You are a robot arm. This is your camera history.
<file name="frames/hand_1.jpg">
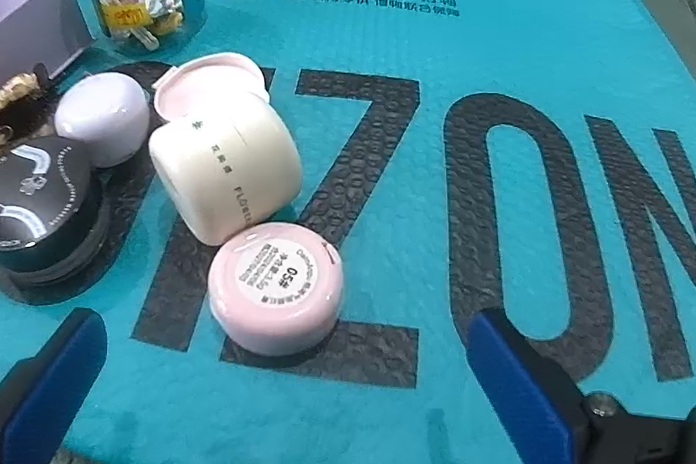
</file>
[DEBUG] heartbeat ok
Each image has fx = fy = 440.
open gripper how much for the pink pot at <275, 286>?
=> 2.0 inches
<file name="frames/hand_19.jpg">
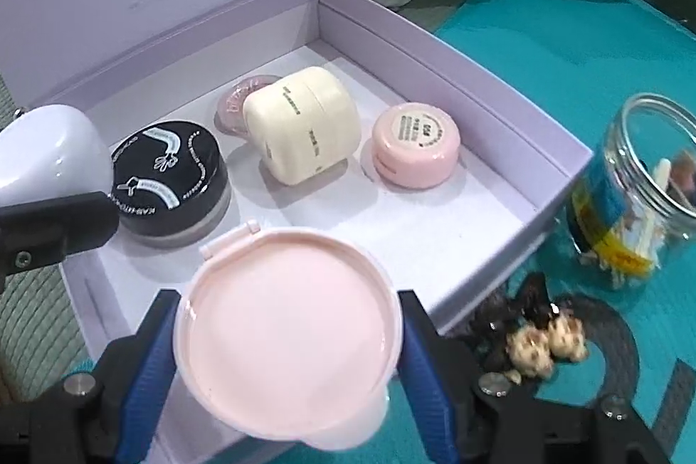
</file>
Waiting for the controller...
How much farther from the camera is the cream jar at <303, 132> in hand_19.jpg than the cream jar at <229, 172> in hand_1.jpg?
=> 2.0 inches
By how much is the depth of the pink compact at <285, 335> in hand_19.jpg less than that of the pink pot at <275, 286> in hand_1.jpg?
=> 2.1 inches
